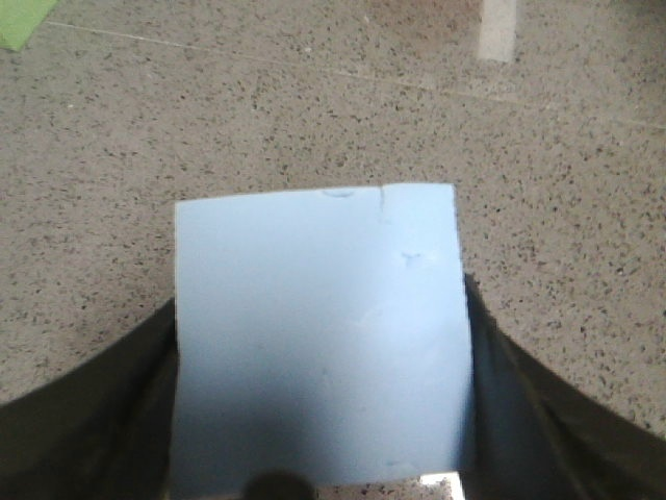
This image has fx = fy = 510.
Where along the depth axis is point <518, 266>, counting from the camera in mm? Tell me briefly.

It's about 241 mm away.

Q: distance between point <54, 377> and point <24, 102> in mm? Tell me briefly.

Best guess: 151 mm.

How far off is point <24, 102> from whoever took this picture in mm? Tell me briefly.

About 279 mm.

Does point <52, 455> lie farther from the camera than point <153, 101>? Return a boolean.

False

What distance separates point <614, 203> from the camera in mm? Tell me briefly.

254 mm from the camera.

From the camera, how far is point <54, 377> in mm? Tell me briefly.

222 mm, roughly.

